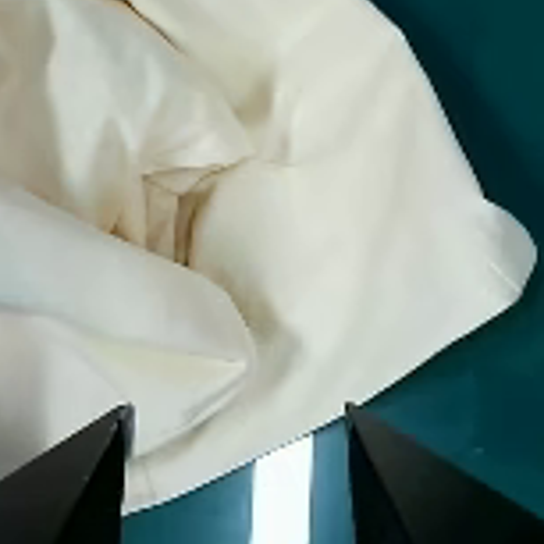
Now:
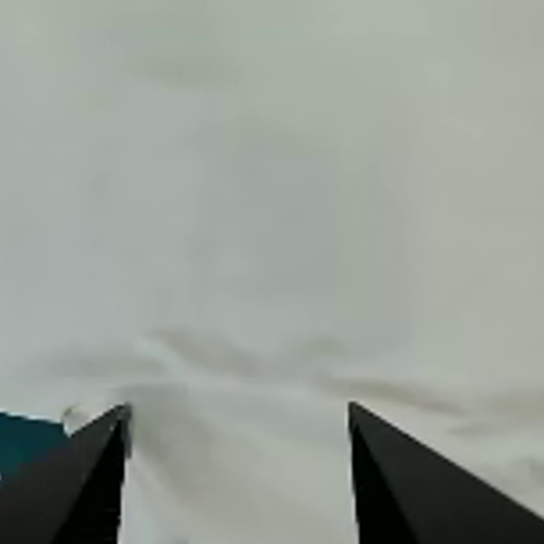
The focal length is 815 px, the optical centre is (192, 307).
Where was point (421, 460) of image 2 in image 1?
on the gripper
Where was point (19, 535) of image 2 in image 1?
on the gripper
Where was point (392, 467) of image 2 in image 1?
on the gripper
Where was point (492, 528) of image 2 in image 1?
on the gripper
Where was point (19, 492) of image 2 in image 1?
on the gripper
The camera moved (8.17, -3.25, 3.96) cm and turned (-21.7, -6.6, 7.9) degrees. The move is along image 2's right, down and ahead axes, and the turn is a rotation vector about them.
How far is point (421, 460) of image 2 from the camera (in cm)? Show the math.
Match in image 1: it moves with the camera, so can't triangulate
Depth ≈ 13.4 cm
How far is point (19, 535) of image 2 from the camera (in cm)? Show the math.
Match in image 1: it moves with the camera, so can't triangulate
Depth ≈ 11.1 cm
